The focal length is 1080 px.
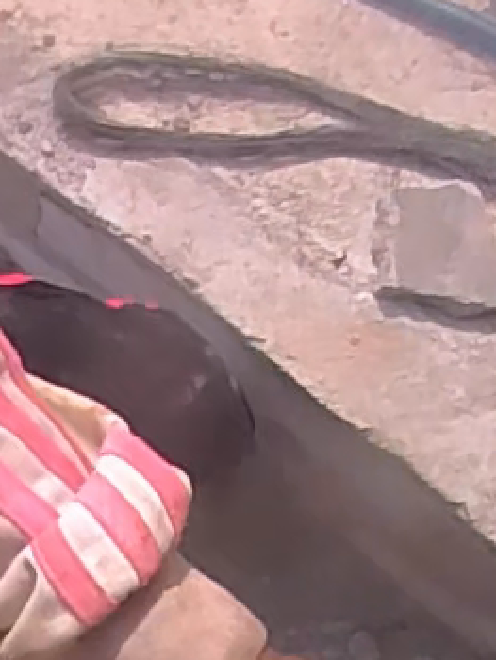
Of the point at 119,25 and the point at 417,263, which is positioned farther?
the point at 119,25

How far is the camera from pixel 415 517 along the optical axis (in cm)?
112.2

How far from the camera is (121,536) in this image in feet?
1.037

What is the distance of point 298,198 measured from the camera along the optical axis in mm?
994

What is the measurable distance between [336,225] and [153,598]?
686 mm

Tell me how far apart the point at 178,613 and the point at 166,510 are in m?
0.034

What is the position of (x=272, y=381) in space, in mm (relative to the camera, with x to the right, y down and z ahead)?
(24, 52, 1079)

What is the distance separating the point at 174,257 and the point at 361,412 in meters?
0.220

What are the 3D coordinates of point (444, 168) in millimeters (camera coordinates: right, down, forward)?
(177, -146, 997)

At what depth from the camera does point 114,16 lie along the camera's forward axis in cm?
108.0

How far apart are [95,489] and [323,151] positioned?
727mm

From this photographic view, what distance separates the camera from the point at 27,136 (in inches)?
39.91

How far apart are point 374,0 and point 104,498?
0.877m

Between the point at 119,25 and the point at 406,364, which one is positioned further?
the point at 119,25

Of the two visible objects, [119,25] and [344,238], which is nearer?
[344,238]

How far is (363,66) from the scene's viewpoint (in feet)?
3.469

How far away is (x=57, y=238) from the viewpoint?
3.810 ft

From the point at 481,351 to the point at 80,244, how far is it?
45.4 cm

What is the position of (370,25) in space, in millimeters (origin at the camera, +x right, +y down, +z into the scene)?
(119, -299, 1077)

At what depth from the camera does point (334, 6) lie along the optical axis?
1.082m

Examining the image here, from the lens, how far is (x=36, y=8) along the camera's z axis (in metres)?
1.082
